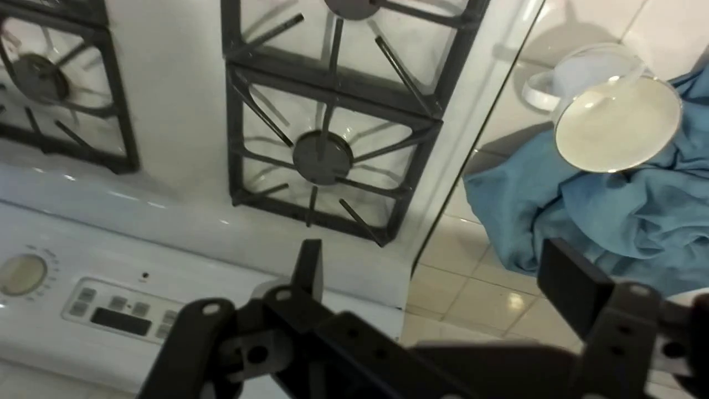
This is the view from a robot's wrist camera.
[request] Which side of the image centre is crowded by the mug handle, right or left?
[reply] Right.
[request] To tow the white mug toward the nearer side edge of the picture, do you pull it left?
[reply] No.
